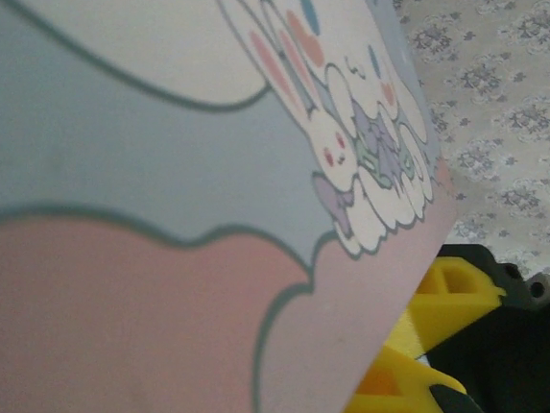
Prompt: What's the range from the camera to the spot at (x=467, y=24)?
Response: 19.4 in

Prompt: The spot at (x=440, y=79) and the spot at (x=545, y=292): which one is nearer to the camera?
Response: The spot at (x=545, y=292)

Prompt: Please compute the straight-line distance between the spot at (x=463, y=197) and the spot at (x=422, y=338).
Response: 19.7 in

Prompt: Depth of the spot at (x=422, y=338) from the viewer?
Response: 5.5 in

Prompt: How far is the spot at (x=483, y=134) from where the picture was taken?
Response: 21.0 in

Prompt: So is the spot at (x=463, y=197) further from the camera than 30 in, would you say? Write 1 for yes and 0 for no.
Response: 0

Prompt: Range to the spot at (x=449, y=92)?
Response: 20.9 in

